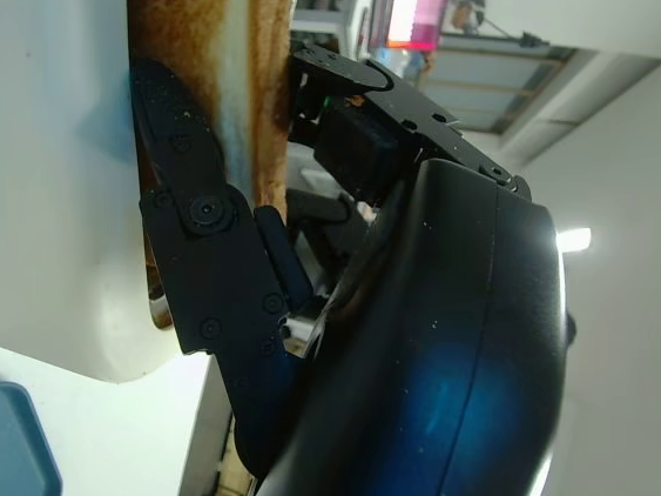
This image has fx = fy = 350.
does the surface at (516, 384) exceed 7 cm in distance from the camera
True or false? false
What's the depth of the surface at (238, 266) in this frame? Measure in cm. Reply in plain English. Along the camera's viewing axis, the surface at (238, 266) is 7 cm out.
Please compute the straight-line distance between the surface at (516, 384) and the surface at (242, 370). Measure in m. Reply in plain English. Measured in 3D, the distance from the surface at (516, 384) to the surface at (242, 370) is 0.05 m.
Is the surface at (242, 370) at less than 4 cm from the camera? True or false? false
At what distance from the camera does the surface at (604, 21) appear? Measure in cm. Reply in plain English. The distance between the lens and the surface at (604, 21) is 265 cm.
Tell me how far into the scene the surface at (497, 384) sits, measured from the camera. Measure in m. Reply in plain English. Measured from the camera, the surface at (497, 384) is 0.05 m away.
